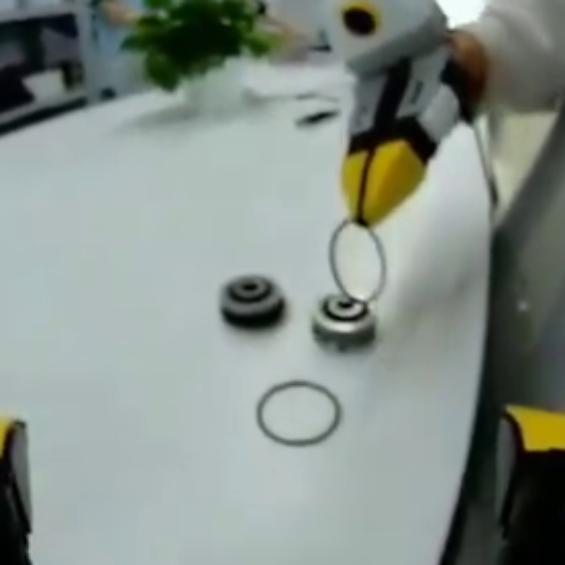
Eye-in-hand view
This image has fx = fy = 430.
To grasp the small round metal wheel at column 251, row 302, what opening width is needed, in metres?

0.041

